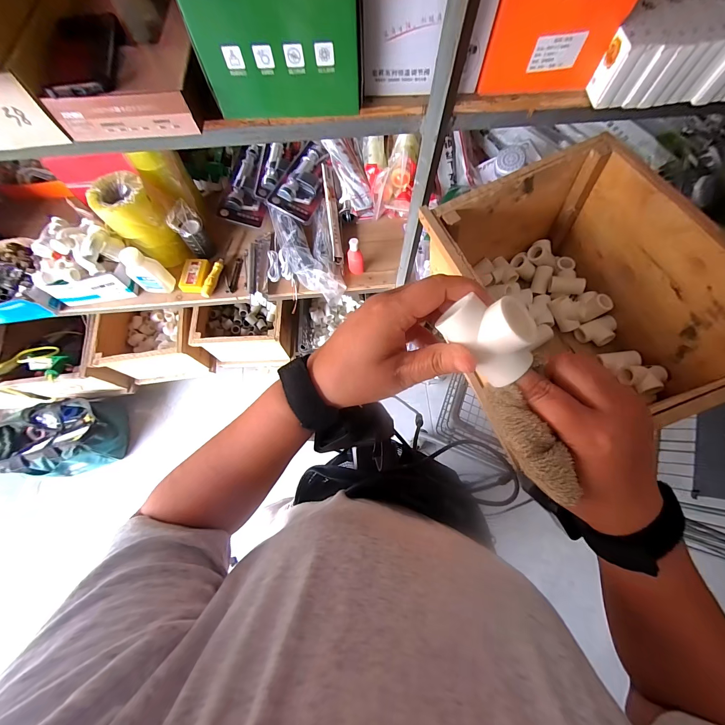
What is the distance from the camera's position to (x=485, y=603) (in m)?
0.202

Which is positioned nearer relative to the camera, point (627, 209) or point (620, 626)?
point (620, 626)

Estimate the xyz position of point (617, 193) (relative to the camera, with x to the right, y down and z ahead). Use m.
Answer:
(0.398, -0.263, 0.497)

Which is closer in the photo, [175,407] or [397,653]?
[397,653]

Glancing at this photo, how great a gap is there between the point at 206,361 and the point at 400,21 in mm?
1179

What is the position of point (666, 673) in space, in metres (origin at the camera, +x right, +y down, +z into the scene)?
(0.220, 0.225, 0.230)

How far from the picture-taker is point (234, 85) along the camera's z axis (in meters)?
0.437

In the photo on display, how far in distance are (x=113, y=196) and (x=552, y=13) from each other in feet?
3.034

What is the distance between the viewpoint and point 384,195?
0.956 metres

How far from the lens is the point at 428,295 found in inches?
7.95

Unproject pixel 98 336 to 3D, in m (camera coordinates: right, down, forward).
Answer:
(-0.908, -0.090, 1.094)

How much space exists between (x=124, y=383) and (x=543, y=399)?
1.495 m

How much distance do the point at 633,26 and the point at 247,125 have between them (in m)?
0.527

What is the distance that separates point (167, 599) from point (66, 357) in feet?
4.175

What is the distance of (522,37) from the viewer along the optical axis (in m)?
0.414

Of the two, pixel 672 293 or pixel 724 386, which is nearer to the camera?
pixel 724 386

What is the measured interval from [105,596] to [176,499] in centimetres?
6.9

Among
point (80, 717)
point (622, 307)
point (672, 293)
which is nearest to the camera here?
point (80, 717)

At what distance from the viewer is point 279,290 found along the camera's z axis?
36.56 inches

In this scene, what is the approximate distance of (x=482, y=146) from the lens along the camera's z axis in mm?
1055

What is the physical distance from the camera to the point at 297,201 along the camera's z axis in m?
0.949

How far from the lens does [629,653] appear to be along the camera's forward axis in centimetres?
25.4

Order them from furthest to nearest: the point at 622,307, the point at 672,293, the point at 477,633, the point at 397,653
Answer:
1. the point at 622,307
2. the point at 672,293
3. the point at 477,633
4. the point at 397,653
